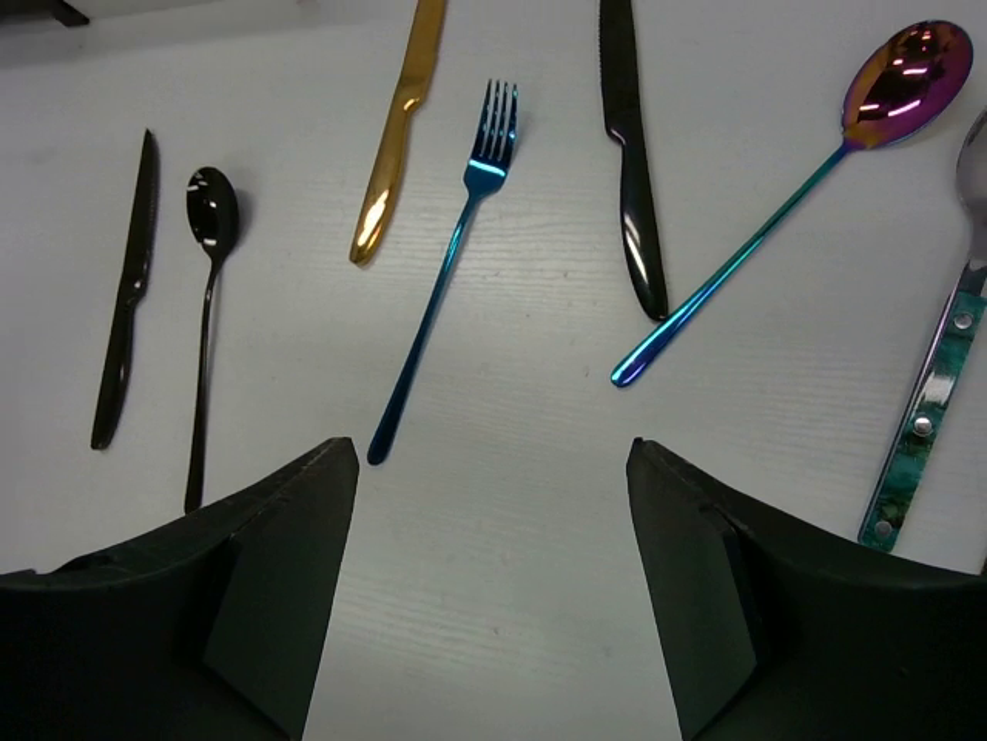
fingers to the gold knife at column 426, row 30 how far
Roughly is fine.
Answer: 12 inches
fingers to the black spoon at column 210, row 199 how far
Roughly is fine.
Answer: 12 inches
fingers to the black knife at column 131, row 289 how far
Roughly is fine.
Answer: 14 inches
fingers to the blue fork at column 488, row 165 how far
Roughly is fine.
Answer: 9 inches
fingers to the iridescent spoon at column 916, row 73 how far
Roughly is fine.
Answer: 10 inches
